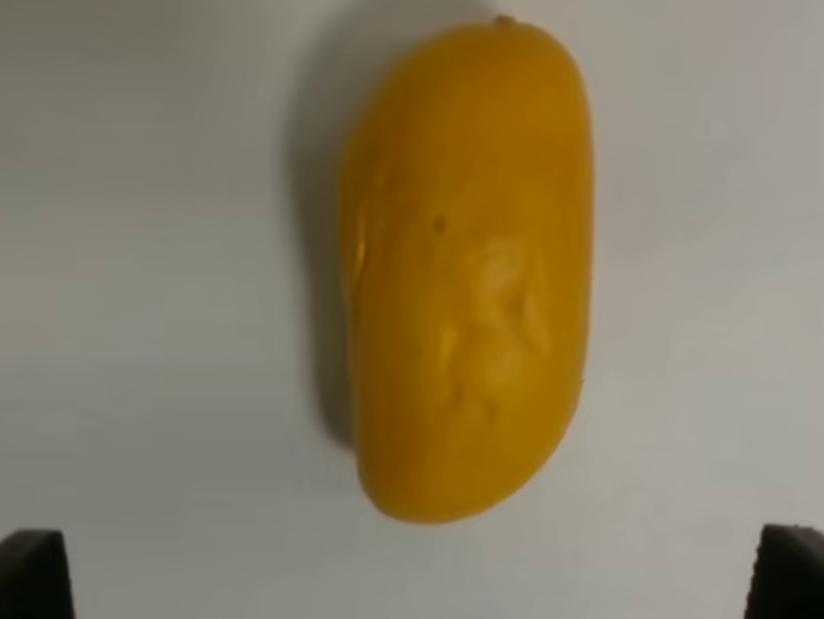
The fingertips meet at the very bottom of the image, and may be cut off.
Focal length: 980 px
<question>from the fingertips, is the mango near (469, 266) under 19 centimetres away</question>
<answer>Yes</answer>
